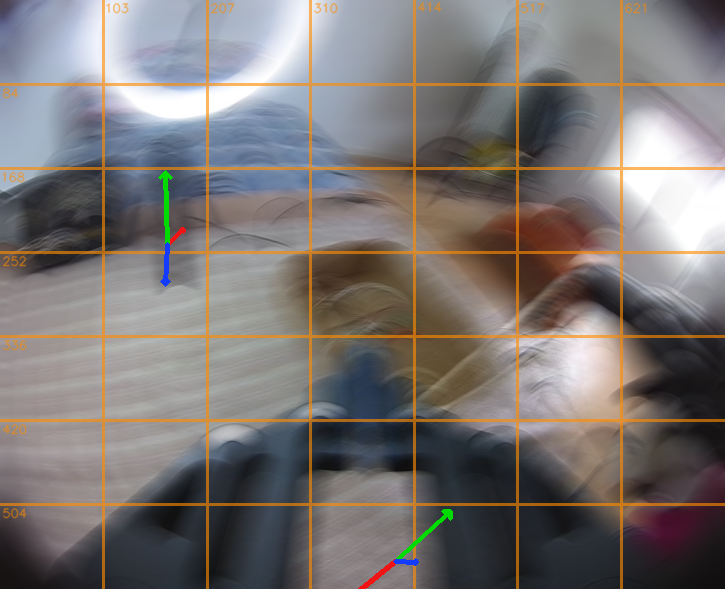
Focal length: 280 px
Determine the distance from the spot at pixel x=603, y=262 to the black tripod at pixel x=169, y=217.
99.1 inches
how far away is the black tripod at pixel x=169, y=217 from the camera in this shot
11.5 inches
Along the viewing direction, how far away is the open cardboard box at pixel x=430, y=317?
15.7 inches
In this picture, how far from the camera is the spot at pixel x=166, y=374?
9.4 inches
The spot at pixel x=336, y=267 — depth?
16.2 inches
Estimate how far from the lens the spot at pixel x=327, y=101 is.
55.5 inches
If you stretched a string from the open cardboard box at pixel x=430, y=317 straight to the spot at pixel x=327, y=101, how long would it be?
61.6 inches
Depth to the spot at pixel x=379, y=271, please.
17.8 inches
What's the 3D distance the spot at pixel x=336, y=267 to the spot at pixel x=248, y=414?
9.5 inches
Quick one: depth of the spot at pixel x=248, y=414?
9.8 inches
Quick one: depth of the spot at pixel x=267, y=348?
12.3 inches
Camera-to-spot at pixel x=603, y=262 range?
62.8 inches
